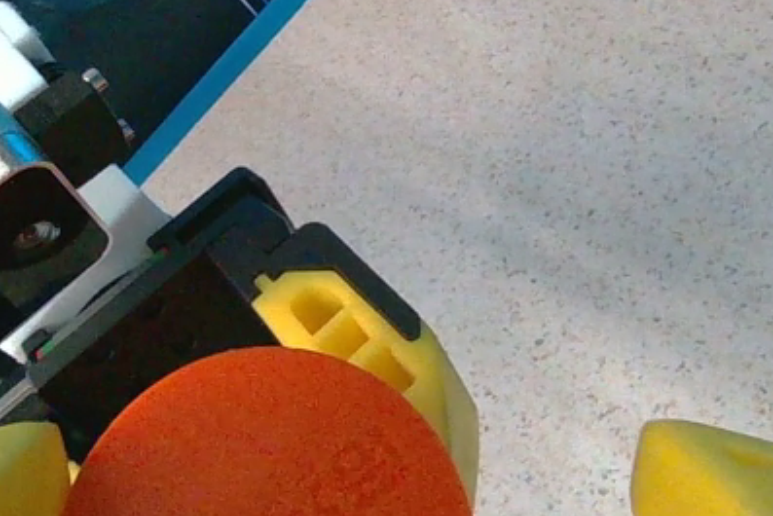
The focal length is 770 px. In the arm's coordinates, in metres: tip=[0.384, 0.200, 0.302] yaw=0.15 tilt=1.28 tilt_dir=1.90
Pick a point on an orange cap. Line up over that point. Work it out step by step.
Orange cap: pixel (267, 501)
Going straight down, the gripper lands at: (349, 460)
Gap right in the image ≈ -0.006 m
Gap up in the image ≈ -0.006 m
Image right, in the arm's axes = (cos(yaw), sin(yaw)) = (cos(0.15), sin(0.15)) = (0.989, 0.149)
Image up, in the arm's axes = (-sin(yaw), cos(yaw)) = (-0.149, 0.989)
Move = gap right × image right + gap up × image up = -0.006 × (0.989, 0.149) + (-0.006) × (-0.149, 0.989) = (-0.005, -0.007) m
Goal = tip + move = (0.384, 0.200) + (-0.005, -0.007) = (0.379, 0.193) m
Distance to move = √((-0.005)² + (-0.007)²) = 0.009 m
Lined up before the move (within 0.02 m)? 0.009 < 0.02, so yes
